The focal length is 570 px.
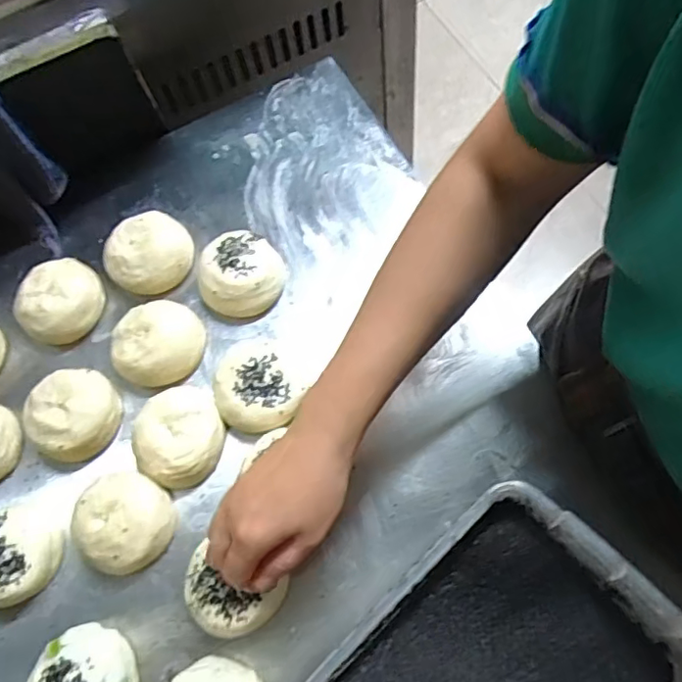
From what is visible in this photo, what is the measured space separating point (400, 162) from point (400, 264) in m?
0.262

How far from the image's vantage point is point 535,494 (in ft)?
0.985

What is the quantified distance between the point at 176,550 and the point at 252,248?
272 mm

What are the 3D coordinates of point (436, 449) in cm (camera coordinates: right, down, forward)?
(8.1, 9.2, 48.5)

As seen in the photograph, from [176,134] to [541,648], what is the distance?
59.2 cm

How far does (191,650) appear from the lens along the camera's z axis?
0.450 metres

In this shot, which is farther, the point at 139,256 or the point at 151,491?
the point at 139,256

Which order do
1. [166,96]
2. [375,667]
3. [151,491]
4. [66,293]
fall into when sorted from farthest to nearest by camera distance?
1. [166,96]
2. [66,293]
3. [151,491]
4. [375,667]

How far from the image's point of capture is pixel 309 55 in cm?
76.5

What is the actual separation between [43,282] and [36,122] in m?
0.157

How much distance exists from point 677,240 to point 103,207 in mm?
549

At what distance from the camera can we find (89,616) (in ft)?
1.538

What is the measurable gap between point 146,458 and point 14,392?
18.1 centimetres

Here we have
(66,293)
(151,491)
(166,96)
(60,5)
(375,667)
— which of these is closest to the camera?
(375,667)

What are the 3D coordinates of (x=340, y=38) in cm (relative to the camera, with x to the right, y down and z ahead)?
(-0.1, -40.5, 76.7)

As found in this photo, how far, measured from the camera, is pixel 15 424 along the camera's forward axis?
513 millimetres

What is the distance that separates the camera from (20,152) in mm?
542

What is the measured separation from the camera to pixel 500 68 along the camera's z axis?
5.558ft

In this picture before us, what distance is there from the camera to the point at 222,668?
1.360ft

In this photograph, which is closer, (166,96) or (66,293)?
(66,293)

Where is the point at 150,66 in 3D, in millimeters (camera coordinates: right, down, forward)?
(-231, -333, 693)

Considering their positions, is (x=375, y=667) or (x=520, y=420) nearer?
(x=375, y=667)

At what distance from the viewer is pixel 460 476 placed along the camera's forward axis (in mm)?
478
